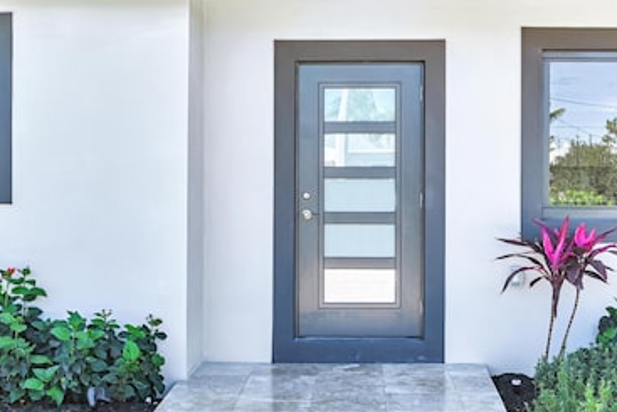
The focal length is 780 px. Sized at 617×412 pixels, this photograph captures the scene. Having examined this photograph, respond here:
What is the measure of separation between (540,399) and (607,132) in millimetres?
2226

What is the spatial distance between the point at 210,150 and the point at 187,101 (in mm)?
525

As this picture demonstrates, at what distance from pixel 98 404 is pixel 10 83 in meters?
2.24

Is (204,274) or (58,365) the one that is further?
(204,274)

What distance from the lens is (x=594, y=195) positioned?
18.4 feet

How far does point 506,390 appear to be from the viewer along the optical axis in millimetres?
5136

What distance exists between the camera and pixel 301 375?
17.7 ft

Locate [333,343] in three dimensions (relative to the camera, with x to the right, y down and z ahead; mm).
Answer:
(188, 1003, 5721)

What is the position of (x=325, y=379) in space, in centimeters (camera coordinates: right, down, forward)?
(12, 116, 529)

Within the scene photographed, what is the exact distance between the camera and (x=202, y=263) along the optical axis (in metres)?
5.75

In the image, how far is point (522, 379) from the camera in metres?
5.42

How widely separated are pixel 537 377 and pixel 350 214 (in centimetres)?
176

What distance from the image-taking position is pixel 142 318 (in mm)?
5392

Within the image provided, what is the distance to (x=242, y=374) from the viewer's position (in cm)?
545

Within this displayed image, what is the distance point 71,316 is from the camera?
4.99 metres

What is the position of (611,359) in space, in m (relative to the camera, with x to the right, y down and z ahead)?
(1.93, 0.97, 4.88)

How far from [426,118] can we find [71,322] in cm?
276

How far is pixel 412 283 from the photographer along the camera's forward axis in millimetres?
5708

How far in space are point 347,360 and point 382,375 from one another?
0.43m
